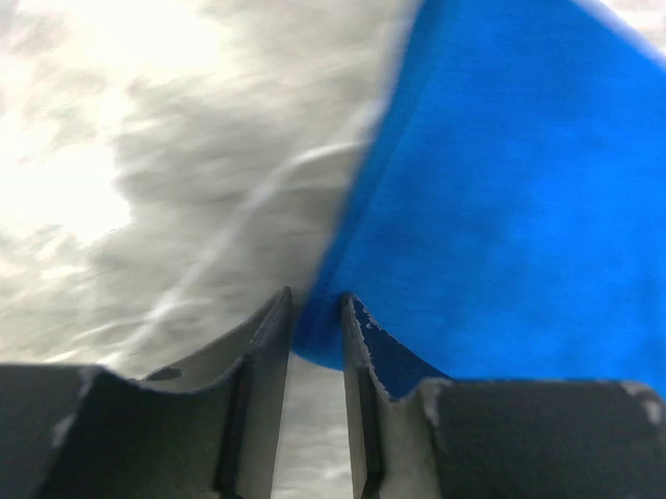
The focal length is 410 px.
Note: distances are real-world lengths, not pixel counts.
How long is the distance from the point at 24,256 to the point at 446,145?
0.145 m

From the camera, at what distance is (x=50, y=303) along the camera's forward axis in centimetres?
12.6

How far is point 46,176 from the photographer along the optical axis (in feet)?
0.378

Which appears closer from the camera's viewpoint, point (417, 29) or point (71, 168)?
point (71, 168)

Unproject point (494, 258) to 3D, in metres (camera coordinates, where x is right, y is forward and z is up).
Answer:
(0.070, 0.174, -0.003)

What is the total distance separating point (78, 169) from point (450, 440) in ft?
0.413

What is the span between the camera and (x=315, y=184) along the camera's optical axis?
0.143 m

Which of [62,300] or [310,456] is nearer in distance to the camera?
[62,300]

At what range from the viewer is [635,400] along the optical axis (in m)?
0.032

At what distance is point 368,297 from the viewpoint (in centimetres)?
16.1

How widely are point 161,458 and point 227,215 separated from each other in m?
0.095

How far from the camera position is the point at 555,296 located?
0.191m

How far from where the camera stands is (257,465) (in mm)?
93

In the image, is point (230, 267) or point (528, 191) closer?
point (230, 267)

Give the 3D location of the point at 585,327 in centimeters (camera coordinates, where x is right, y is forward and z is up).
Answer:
(12.7, 20.2, -3.8)

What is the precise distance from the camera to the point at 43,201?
4.60 inches

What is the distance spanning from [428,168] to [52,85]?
121mm

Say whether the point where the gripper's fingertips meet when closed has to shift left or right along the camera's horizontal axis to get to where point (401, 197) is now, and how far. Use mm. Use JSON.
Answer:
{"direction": "right", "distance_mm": 32}

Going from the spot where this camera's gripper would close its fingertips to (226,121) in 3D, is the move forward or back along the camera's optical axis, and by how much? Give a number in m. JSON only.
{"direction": "back", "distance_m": 0.022}

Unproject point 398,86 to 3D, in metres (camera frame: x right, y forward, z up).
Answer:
(0.023, 0.142, 0.058)

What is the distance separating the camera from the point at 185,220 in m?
0.132

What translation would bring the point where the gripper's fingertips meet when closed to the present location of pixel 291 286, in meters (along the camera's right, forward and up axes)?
(-0.009, 0.004, 0.005)

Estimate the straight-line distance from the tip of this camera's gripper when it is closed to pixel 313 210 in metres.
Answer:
0.033

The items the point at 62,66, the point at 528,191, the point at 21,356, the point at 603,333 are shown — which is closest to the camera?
the point at 62,66

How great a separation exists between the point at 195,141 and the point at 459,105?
0.314 feet

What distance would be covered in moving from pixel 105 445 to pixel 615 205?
217 millimetres

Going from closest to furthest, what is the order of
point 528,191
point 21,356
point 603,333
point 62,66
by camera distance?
point 62,66 → point 21,356 → point 528,191 → point 603,333
